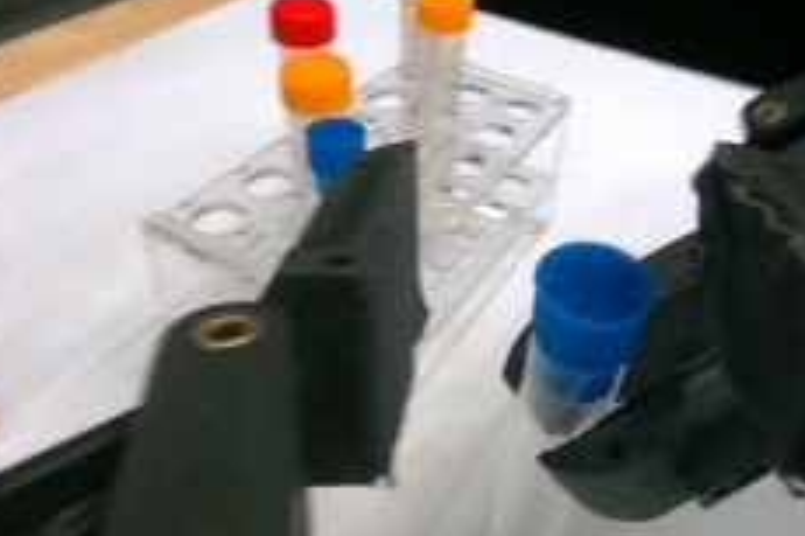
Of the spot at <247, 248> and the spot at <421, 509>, the spot at <247, 248> is higher.
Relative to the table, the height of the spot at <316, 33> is 120 millimetres.
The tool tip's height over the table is 153 millimetres.
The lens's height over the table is 222 millimetres.
